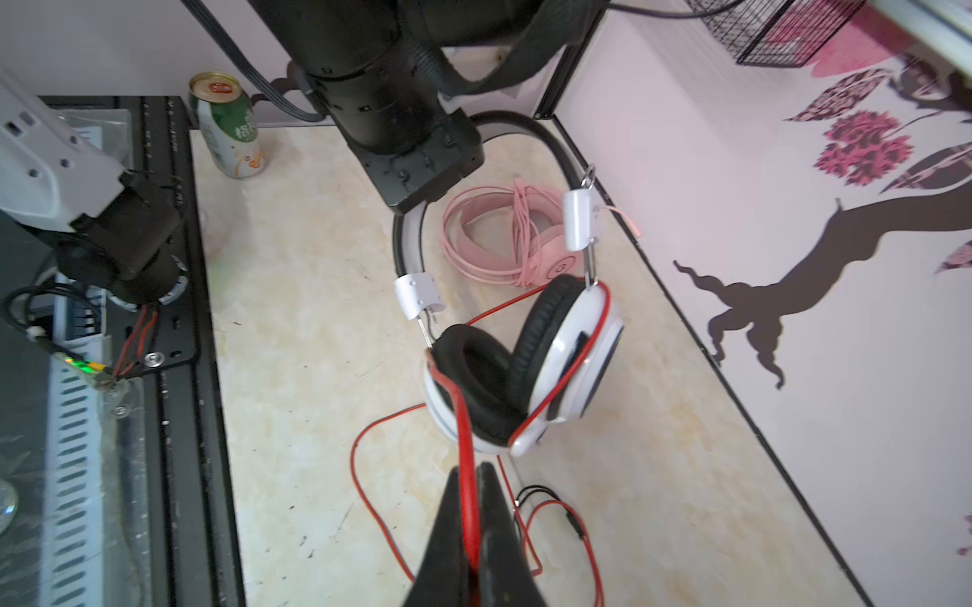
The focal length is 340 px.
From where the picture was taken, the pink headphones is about 19.6 inches away.
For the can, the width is 2.6 inches.
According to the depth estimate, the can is 16.0 inches from the camera.
